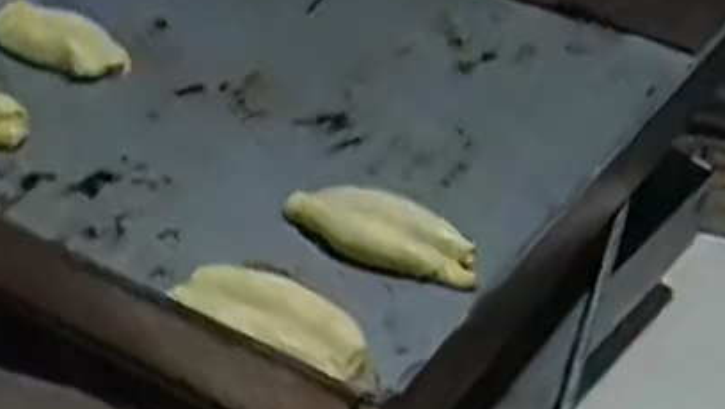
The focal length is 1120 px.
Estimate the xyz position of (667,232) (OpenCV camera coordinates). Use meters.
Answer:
(0.215, 0.019, 0.781)

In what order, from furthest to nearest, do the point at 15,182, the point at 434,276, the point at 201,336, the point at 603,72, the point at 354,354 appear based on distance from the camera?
1. the point at 603,72
2. the point at 15,182
3. the point at 434,276
4. the point at 354,354
5. the point at 201,336

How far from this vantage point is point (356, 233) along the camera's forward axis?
0.555 metres

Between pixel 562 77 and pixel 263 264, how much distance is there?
33.2 cm

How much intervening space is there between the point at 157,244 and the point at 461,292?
156mm

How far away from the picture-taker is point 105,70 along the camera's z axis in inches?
27.57

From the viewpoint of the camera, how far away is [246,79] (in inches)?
27.46

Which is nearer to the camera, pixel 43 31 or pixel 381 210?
pixel 381 210

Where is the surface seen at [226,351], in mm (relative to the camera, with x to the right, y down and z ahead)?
(-53, 57, 431)

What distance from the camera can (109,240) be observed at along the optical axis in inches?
22.28

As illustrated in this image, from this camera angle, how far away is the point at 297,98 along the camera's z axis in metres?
0.692

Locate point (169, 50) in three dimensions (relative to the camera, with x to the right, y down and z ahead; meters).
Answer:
(-0.125, -0.100, 0.730)

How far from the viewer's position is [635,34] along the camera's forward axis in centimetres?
77.8

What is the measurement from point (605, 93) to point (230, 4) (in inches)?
10.72

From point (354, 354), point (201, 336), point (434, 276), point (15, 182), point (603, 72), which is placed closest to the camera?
point (201, 336)

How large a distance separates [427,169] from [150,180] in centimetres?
15.2

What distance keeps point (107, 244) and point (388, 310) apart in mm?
148

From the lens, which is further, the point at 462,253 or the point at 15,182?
the point at 15,182

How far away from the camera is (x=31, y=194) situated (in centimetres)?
59.7

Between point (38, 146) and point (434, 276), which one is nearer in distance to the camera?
point (434, 276)

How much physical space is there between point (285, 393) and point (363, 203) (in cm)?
15.8

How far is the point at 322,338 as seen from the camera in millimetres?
489

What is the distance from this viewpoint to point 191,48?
73.5cm
